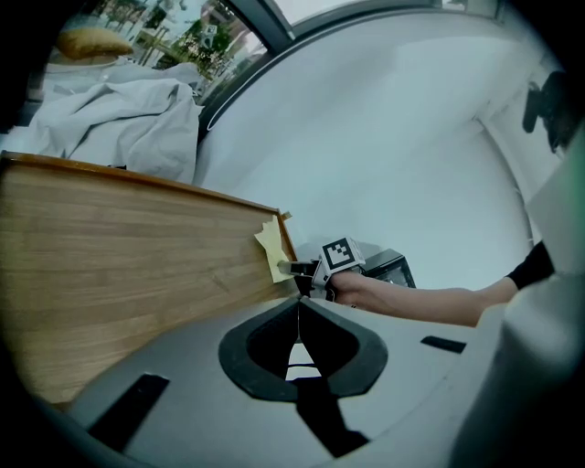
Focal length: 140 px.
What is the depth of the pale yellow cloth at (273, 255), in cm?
38.0
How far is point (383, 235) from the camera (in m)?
1.054
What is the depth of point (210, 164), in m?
0.424
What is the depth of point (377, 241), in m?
1.083
